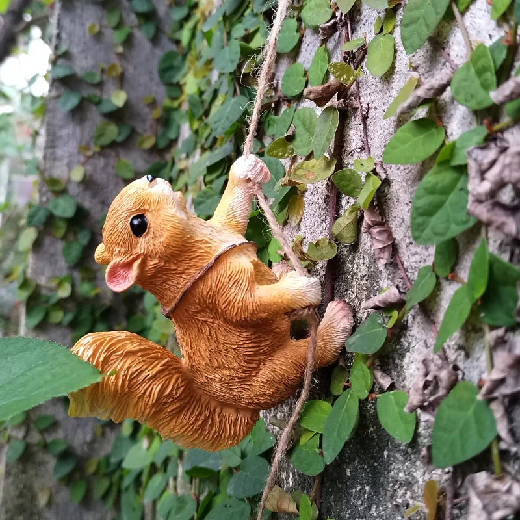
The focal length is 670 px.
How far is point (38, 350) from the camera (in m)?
0.24
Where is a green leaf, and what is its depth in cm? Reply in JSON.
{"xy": [461, 426], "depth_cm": 21.6}
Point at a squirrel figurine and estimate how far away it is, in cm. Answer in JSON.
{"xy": [201, 316], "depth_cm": 27.3}
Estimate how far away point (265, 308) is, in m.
0.26
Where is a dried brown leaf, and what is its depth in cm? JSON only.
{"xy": [378, 235], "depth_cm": 26.9}
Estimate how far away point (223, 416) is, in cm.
29.5
